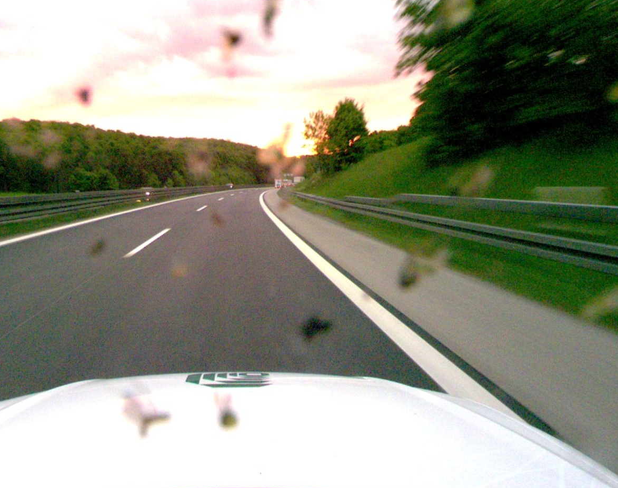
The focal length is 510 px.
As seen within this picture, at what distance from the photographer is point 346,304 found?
266 inches

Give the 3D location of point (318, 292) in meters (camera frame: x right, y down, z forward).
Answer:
(0.06, 0.65, 7.36)

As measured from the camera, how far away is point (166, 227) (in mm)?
17544

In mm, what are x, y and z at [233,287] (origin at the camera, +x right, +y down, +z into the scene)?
(-1162, 625, 7599)

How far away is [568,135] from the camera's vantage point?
16.9 metres

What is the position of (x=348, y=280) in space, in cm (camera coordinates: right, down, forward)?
(54, 53, 836)

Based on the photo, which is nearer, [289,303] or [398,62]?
[289,303]

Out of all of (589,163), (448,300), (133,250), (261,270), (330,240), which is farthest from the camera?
(589,163)

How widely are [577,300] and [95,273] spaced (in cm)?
694

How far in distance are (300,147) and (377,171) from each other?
19115 mm

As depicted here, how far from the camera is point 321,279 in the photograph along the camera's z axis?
8295 mm

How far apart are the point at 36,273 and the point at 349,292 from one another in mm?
5247

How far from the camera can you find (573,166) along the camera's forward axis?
1570 centimetres

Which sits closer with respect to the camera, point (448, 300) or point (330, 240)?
point (448, 300)

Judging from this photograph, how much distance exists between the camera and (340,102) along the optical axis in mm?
59645

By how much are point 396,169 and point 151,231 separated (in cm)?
2180

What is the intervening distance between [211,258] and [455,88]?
1570 cm

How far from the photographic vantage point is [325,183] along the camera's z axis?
5643 centimetres

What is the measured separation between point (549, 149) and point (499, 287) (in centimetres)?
1266

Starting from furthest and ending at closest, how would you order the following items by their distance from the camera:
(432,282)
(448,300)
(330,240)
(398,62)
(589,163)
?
(398,62) → (589,163) → (330,240) → (432,282) → (448,300)

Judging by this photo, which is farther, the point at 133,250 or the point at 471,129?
the point at 471,129

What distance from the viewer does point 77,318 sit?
566 cm

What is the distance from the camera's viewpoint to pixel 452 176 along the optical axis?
2240 cm
